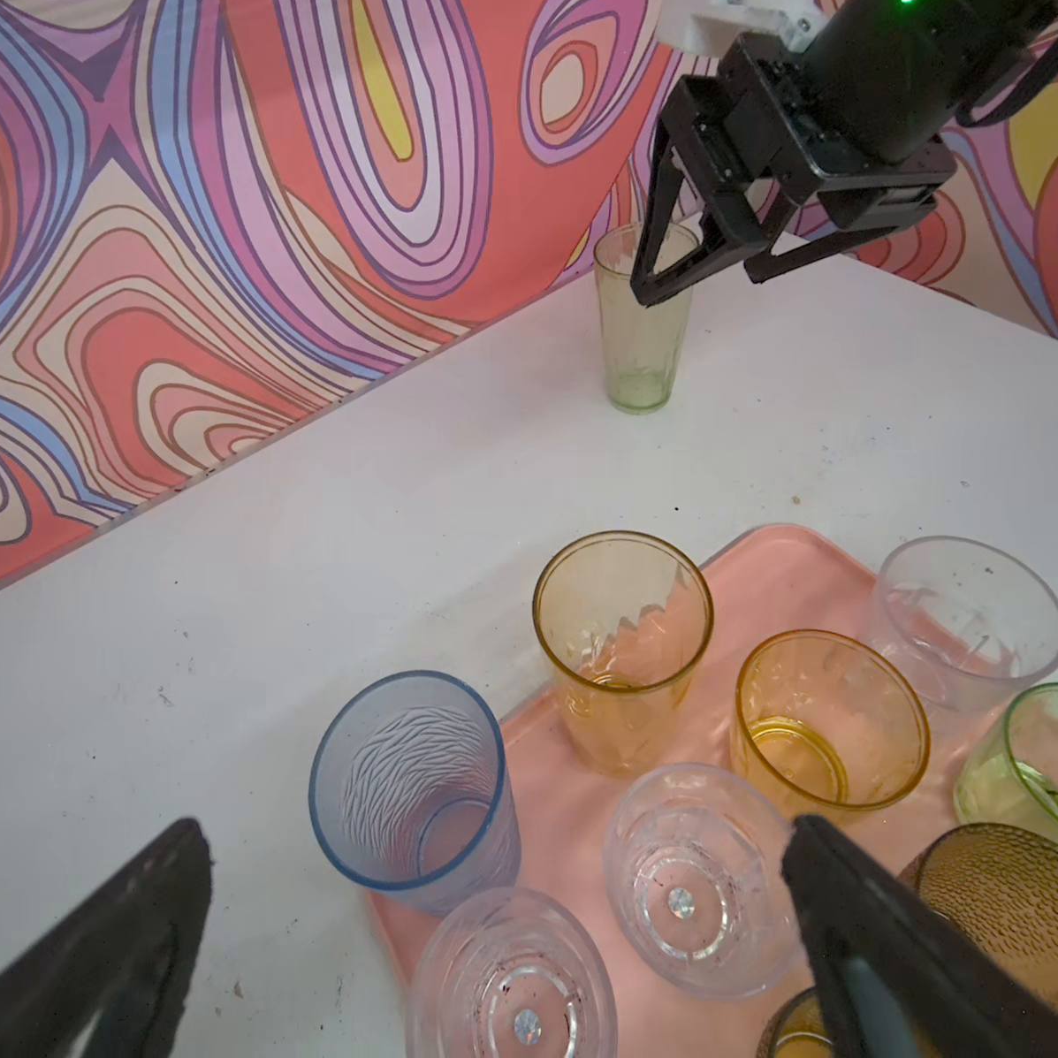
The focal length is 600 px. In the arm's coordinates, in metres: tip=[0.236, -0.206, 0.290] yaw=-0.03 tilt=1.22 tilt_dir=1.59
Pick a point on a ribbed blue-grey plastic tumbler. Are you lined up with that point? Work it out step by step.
Ribbed blue-grey plastic tumbler: at (407, 739)
Going straight down, the gripper lands at: (560, 1028)
Gap right in the picture ≈ -0.066 m
Gap up in the picture ≈ 0.099 m
Picture right, in the arm's axes = (cos(yaw), sin(yaw)) = (cos(-0.03), sin(-0.03)) = (1.000, -0.030)
Picture up, in the arm's axes = (-sin(yaw), cos(yaw)) = (0.030, 1.000)
Move = gap right × picture right + gap up × picture up = -0.066 × (1.000, -0.030) + 0.099 × (0.030, 1.000) = (-0.063, 0.101) m
New position = tip + move = (0.236, -0.206) + (-0.063, 0.101) = (0.173, -0.105) m
Distance to move = √((-0.063)² + 0.101²) = 0.119 m
Lined up (within 0.02 m)? 0.119 ≥ 0.02, so no
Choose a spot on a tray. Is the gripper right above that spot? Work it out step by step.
Tray: at (784, 581)
Going straight down, the gripper lands at: (560, 1028)
Gap right in the picture ≈ 0.178 m
Gap up in the picture ≈ 0.233 m
Picture right, in the arm's axes = (cos(yaw), sin(yaw)) = (cos(-0.03), sin(-0.03)) = (1.000, -0.030)
Picture up, in the arm's axes = (-sin(yaw), cos(yaw)) = (0.030, 1.000)
Move = gap right × picture right + gap up × picture up = 0.178 × (1.000, -0.030) + 0.233 × (0.030, 1.000) = (0.185, 0.228) m
New position = tip + move = (0.236, -0.206) + (0.185, 0.228) = (0.421, 0.022) m
Distance to move = √(0.185² + 0.228²) = 0.294 m
Lined up (within 0.02 m)? 0.294 ≥ 0.02, so no
